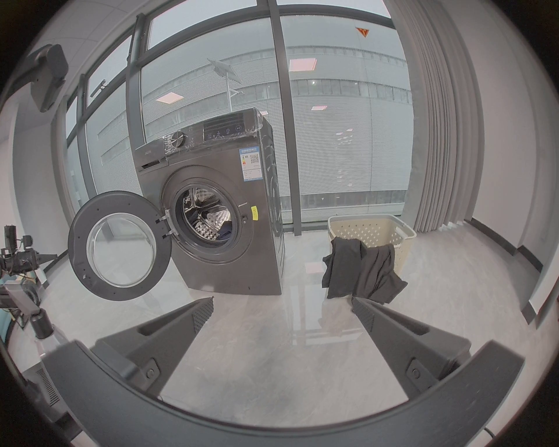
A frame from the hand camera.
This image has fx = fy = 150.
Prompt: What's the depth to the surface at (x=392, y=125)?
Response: 954 millimetres

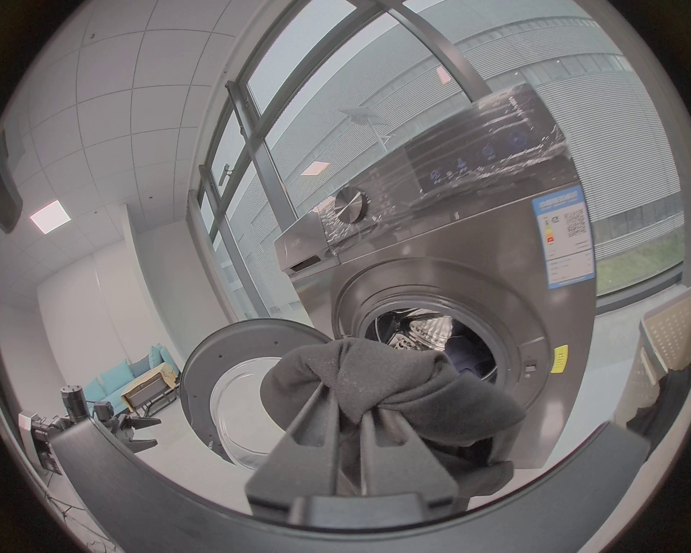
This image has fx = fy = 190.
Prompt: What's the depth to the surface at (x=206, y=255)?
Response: 2754 millimetres

